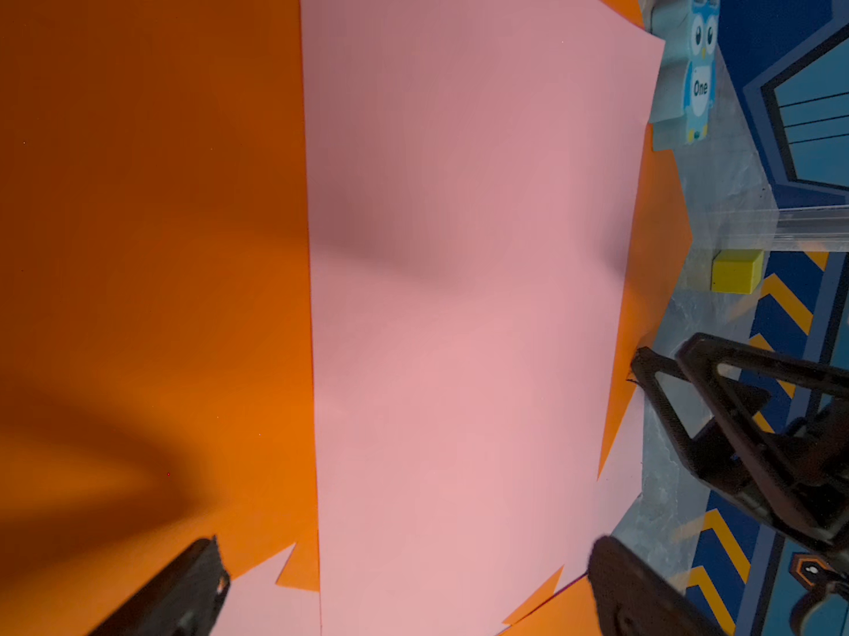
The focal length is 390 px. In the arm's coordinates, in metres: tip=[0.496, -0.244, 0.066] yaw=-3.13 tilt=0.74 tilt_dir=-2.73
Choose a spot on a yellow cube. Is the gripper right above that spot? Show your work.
Yellow cube: at (736, 271)
Going straight down, the gripper lands at: (322, 480)
Offset right in the picture ≈ 0.399 m
Offset up in the picture ≈ 0.054 m
Picture right, in the arm's axes = (cos(yaw), sin(yaw)) = (cos(-3.13), sin(-3.13)) = (-1.000, -0.012)
Picture up, in the arm's axes = (-sin(yaw), cos(yaw)) = (0.012, -1.000)
Move = offset right × picture right + offset up × picture up = 0.399 × (-1.000, -0.012) + 0.054 × (0.012, -1.000) = (-0.398, -0.059) m
New position = tip + move = (0.496, -0.244) + (-0.398, -0.059) = (0.098, -0.303) m
Distance to move = √((-0.398)² + (-0.059)²) = 0.402 m
Lined up (within 0.02 m)? 0.402 ≥ 0.02, so no
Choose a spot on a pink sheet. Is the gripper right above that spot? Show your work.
Pink sheet: at (465, 300)
Going straight down, the gripper lands at: (322, 480)
Offset right in the picture ≈ 0.065 m
Offset up in the picture ≈ 0.051 m
Picture right, in the arm's axes = (cos(yaw), sin(yaw)) = (cos(-3.13), sin(-3.13)) = (-1.000, -0.012)
Picture up, in the arm's axes = (-sin(yaw), cos(yaw)) = (0.012, -1.000)
Move = offset right × picture right + offset up × picture up = 0.065 × (-1.000, -0.012) + 0.051 × (0.012, -1.000) = (-0.064, -0.052) m
New position = tip + move = (0.496, -0.244) + (-0.064, -0.052) = (0.432, -0.296) m
Distance to move = √((-0.064)² + (-0.052)²) = 0.082 m
Lined up (within 0.02 m)? 0.082 ≥ 0.02, so no
